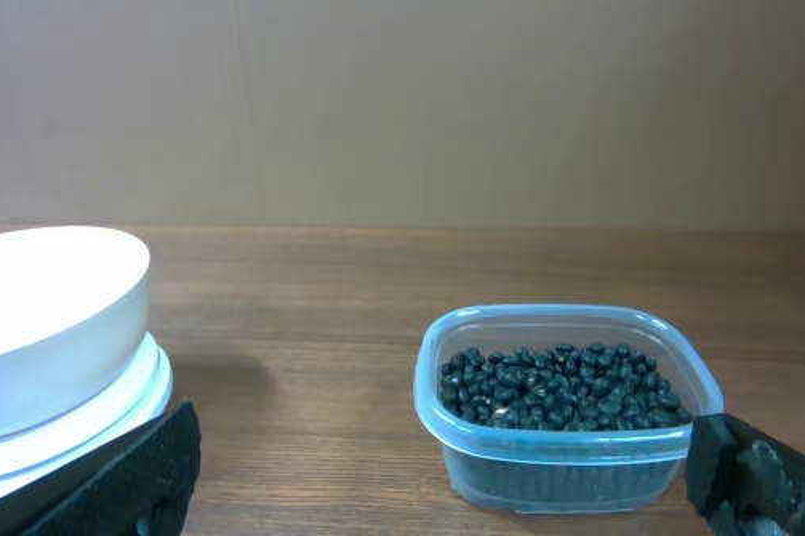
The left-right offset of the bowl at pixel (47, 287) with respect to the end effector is 0.295 m left.
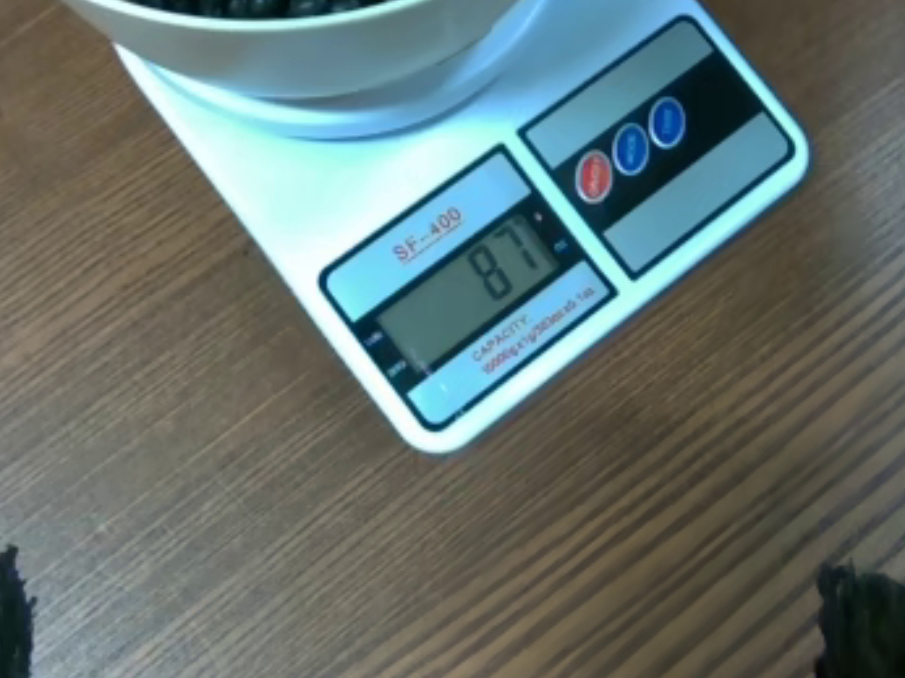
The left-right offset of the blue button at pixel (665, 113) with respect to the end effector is 0.066 m right.
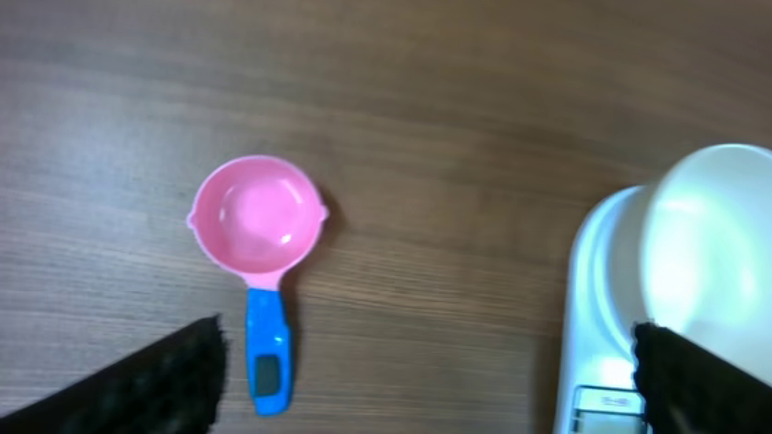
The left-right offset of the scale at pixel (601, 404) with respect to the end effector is 0.118 m right.
